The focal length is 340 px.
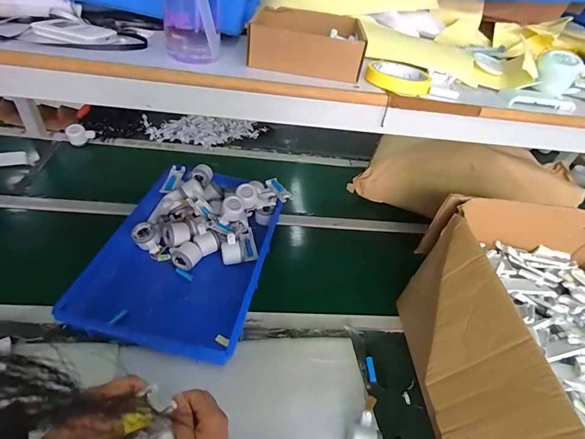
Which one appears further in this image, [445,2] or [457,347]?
[445,2]

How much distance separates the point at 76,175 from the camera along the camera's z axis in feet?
3.761

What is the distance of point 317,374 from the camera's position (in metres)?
0.709

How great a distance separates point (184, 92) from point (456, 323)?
21.47 inches

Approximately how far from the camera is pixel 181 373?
2.257ft

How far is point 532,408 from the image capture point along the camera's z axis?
436 mm

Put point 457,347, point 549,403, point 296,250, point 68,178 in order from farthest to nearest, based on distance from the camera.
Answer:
point 68,178 > point 296,250 > point 457,347 > point 549,403

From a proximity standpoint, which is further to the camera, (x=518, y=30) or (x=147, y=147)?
(x=147, y=147)

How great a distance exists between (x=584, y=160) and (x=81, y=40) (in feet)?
6.212

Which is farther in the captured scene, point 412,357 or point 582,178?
point 582,178

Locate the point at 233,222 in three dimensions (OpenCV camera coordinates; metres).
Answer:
(-0.154, 0.007, 0.897)

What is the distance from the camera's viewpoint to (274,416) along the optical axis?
2.175 ft

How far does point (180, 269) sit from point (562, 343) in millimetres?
787

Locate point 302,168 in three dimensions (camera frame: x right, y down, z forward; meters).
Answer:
(0.036, -0.187, 1.267)

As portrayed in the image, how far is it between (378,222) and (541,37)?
1.982ft

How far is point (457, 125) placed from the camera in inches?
19.52

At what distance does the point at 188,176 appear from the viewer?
98.7 centimetres

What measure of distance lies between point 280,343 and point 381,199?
585 mm

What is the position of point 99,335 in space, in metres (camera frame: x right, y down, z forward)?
(-0.389, 0.233, 0.689)

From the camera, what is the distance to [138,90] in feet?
1.430

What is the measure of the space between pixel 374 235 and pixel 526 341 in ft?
1.833

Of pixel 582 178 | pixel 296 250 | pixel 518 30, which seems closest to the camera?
pixel 518 30

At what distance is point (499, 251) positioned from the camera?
2.462ft
